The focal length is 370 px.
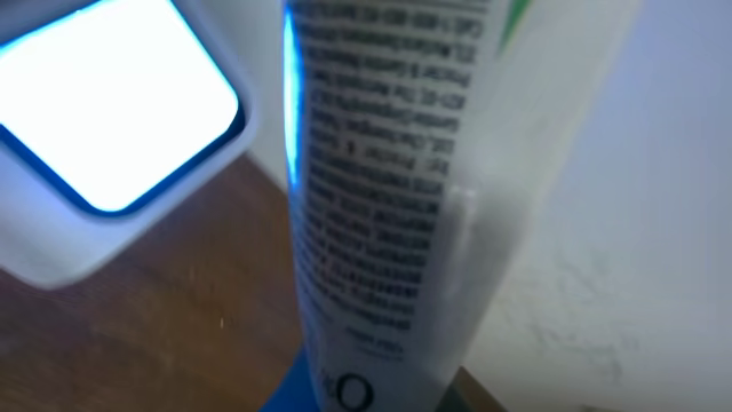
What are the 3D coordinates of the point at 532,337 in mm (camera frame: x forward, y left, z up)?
(390, -180, -140)

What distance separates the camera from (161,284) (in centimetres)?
22.4

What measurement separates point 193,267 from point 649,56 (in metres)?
0.27

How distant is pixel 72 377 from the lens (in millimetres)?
185

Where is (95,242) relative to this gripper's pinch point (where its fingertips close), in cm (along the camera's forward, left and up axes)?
(5.6, 10.9, 2.0)

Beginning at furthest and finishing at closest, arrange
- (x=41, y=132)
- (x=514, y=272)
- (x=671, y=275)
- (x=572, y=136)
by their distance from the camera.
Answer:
(x=514, y=272)
(x=671, y=275)
(x=572, y=136)
(x=41, y=132)

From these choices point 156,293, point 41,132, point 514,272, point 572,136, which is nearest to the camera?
point 41,132

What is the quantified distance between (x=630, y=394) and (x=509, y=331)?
0.17 metres

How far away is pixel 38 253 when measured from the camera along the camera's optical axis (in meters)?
0.15

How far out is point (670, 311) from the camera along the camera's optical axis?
0.28 metres

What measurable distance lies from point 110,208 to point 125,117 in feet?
0.12

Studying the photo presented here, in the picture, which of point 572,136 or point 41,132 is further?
point 572,136

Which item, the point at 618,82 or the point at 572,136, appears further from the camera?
the point at 572,136

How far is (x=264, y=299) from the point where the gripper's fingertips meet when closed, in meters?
0.20

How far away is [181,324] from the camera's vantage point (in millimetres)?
230

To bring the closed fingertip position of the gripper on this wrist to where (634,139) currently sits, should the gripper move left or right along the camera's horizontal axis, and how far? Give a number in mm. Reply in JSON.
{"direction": "right", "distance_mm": 137}

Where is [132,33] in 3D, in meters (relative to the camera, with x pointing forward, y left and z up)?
(0.151, 0.094, 0.070)

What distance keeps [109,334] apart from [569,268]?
1.007 feet

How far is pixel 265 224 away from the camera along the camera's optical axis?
29.0 cm

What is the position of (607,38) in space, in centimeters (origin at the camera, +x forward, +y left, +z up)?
(15.0, -10.0, 6.8)

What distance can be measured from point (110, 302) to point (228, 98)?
0.428 feet

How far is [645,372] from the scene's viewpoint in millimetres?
368

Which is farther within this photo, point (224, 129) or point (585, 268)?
point (585, 268)

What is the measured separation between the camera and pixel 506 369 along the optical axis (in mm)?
486

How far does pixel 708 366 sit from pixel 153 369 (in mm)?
439

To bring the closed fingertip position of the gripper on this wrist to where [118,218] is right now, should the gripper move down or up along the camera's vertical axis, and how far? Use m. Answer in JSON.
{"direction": "up", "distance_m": 0.029}

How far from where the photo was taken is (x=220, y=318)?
251mm
